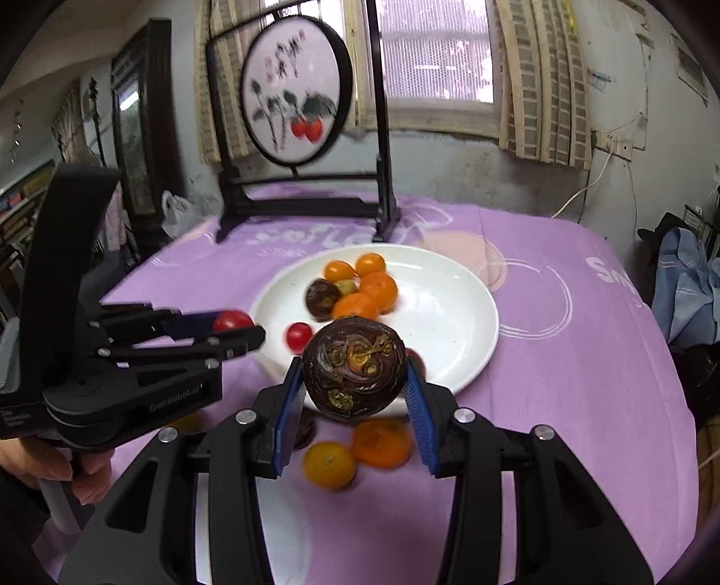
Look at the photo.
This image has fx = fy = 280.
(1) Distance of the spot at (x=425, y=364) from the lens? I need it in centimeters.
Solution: Approx. 25 cm
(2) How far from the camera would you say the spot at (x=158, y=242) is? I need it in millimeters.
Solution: Approx. 1388 mm
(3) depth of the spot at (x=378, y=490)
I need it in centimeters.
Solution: Approx. 16 cm
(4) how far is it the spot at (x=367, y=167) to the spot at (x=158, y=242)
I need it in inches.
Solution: Approx. 53 in
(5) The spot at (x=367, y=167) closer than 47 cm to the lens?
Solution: No
